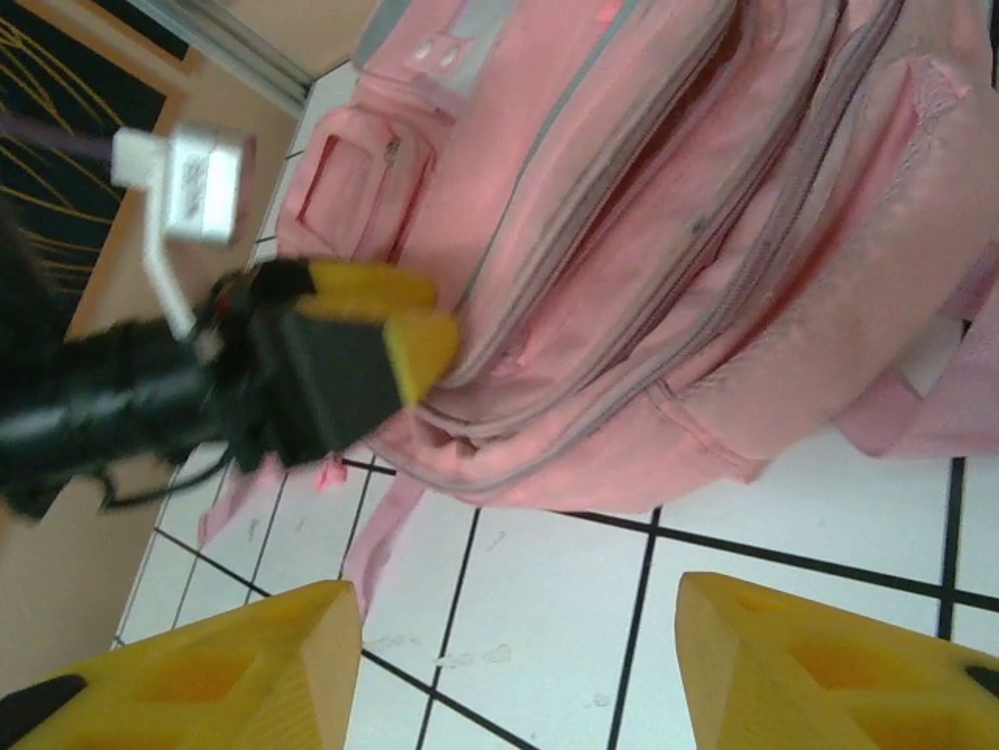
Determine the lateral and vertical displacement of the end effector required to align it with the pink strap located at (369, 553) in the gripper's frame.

The alignment correction needed for the pink strap located at (369, 553) in gripper coordinates is 8.0 centimeters to the left and 18.1 centimeters down.

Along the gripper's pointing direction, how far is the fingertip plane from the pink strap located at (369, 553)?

The pink strap located at (369, 553) is 21.2 centimeters ahead.

